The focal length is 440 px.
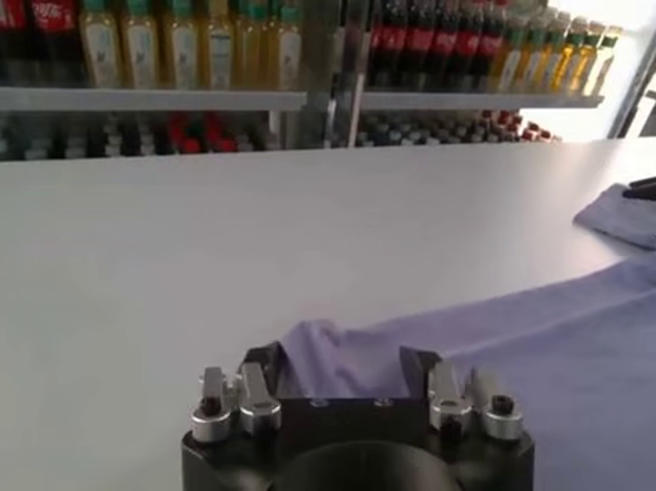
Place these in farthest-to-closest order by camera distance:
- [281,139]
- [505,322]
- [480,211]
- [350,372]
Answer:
[281,139] → [480,211] → [505,322] → [350,372]

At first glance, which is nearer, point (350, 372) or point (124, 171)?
point (350, 372)

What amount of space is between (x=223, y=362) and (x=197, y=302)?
0.049m

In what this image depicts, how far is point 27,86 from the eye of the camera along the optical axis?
2.499ft

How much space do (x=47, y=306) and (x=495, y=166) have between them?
46.6 cm

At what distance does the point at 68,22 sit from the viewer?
29.60 inches

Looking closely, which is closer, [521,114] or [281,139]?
[281,139]

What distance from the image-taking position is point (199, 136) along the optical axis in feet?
3.291

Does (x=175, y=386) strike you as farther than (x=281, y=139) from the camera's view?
No

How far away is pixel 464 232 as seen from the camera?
37.0cm

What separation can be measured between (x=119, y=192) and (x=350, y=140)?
2.192ft

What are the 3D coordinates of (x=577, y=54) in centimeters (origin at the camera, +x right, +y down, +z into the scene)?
(69.5, -53.3, 124.8)

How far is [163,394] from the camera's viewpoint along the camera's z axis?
19.9cm

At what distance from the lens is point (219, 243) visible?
1.007ft

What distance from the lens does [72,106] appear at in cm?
80.0

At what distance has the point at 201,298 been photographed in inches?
10.15

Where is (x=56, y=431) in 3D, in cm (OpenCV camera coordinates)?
(-11.2, 7.7, 17.7)

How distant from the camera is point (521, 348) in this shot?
25.5 cm

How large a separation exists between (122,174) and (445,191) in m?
0.299

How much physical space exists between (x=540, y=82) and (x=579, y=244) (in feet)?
3.455

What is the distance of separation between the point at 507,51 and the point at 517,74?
84mm

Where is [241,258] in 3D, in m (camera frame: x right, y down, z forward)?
(-0.059, 0.009, 0.297)

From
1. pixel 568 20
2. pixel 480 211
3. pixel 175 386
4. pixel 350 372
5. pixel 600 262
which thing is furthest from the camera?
pixel 568 20
